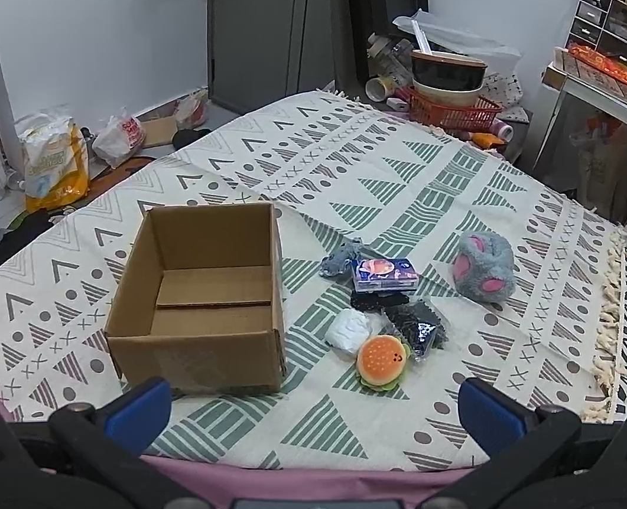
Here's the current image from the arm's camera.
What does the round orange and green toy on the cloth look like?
A burger
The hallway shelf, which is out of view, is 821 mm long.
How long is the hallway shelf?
821 mm
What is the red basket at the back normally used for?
It is used for holding and storing small items.
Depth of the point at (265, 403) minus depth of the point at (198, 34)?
-1231 mm
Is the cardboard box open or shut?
Open
